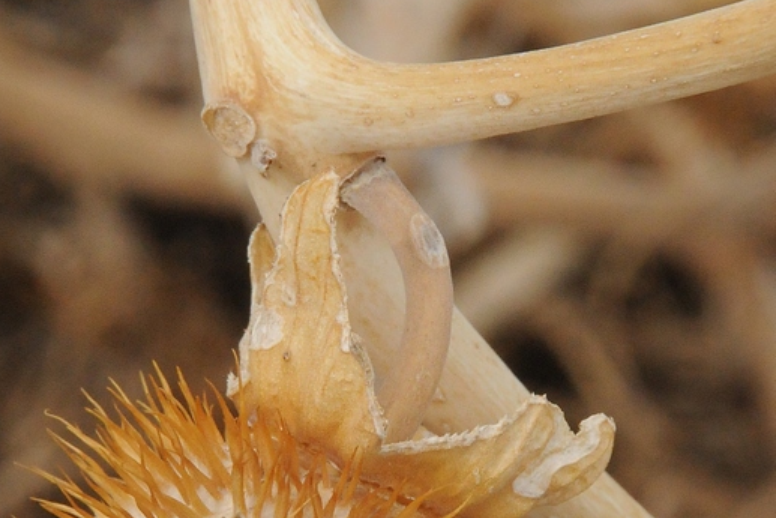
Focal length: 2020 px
* **the dried stem at pixel (419, 295) observed depth:** 157 mm
* **true distance the dried curled leaf at pixel (348, 406) to the dried stem at pixel (419, 295):** 11 mm
* **the dried curled leaf camera range:** 156 mm
